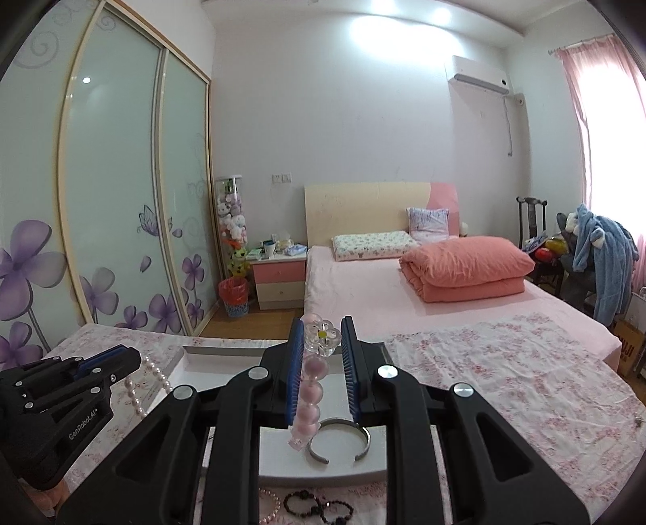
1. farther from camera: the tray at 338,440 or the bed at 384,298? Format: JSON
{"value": "bed"}
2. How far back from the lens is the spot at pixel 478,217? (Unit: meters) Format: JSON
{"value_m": 2.291}
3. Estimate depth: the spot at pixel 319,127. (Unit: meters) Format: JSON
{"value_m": 2.046}
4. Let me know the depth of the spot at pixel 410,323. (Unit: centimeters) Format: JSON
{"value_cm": 100.6}
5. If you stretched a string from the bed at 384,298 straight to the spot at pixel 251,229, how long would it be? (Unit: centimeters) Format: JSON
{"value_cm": 151.8}
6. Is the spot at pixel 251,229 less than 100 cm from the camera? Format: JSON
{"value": false}
